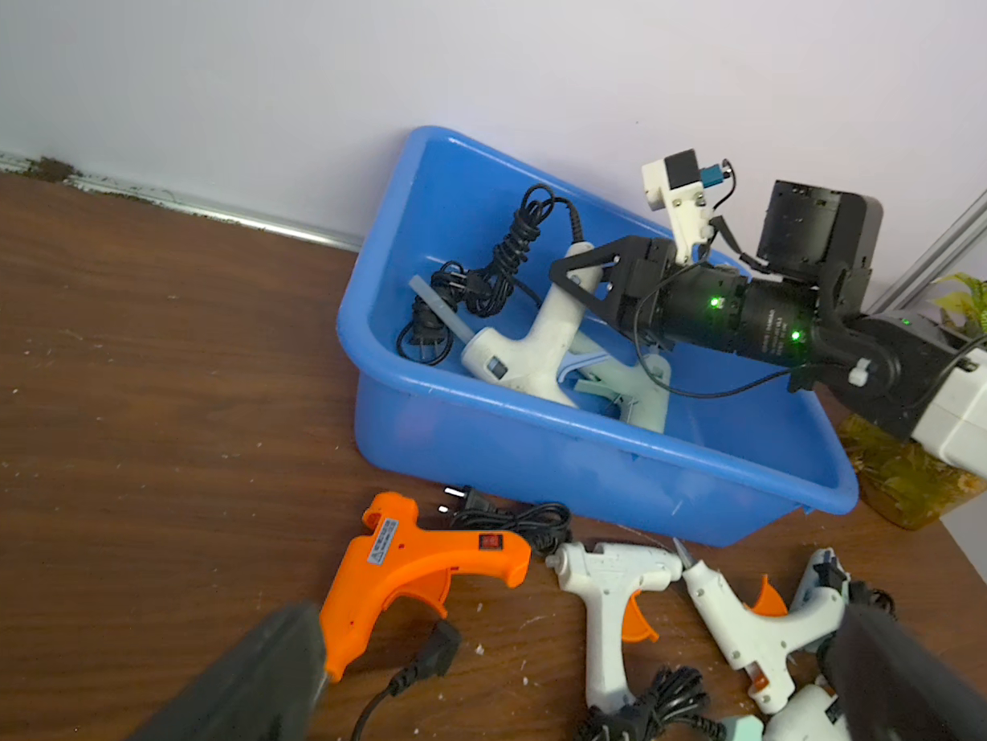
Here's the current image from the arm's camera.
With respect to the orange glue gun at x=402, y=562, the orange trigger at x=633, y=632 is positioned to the right in the frame.
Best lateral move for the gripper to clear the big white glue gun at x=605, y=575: left.
